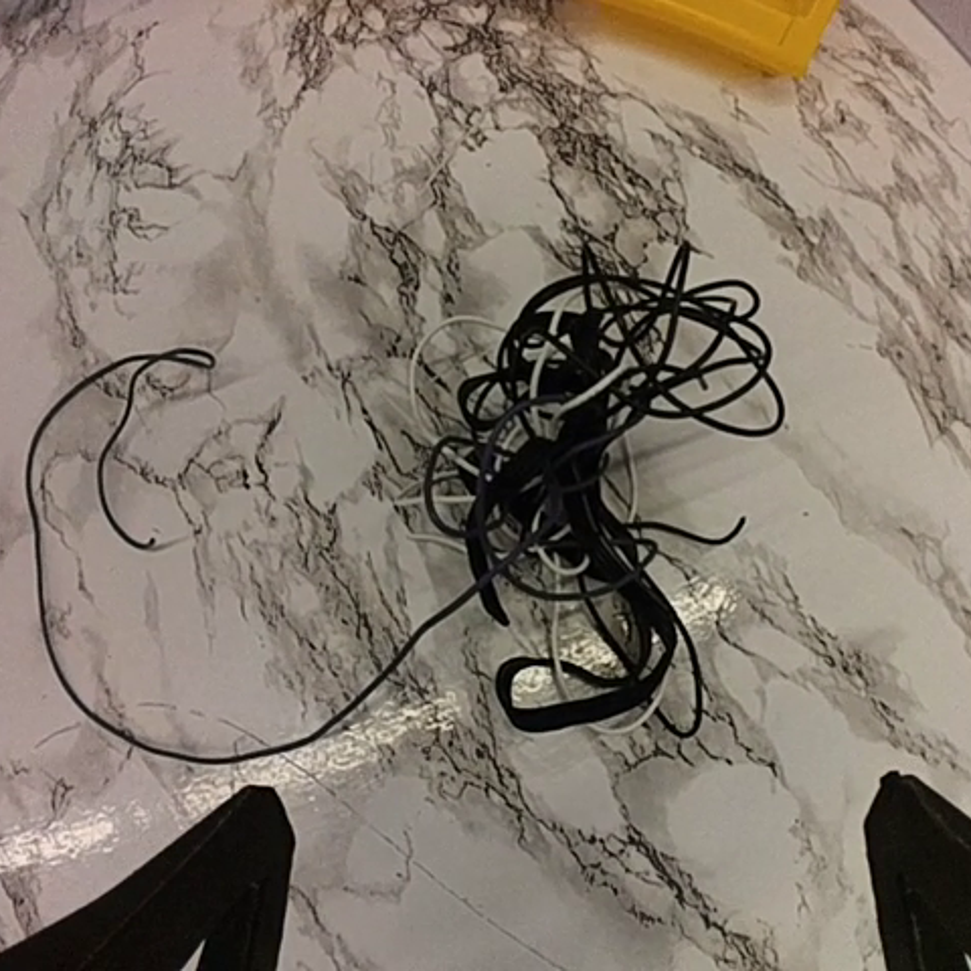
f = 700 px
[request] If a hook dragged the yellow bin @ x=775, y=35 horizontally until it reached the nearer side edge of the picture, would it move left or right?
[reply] right
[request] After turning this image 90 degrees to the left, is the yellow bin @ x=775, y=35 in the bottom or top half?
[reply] top
